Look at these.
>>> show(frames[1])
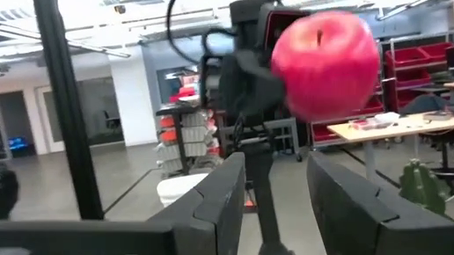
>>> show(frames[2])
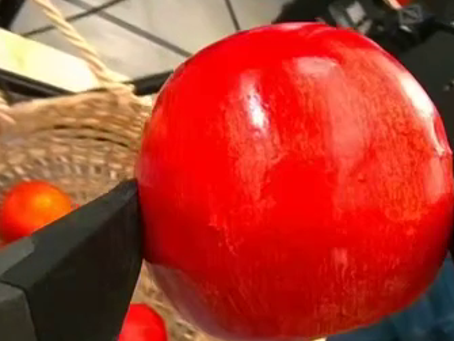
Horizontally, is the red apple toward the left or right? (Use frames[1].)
right
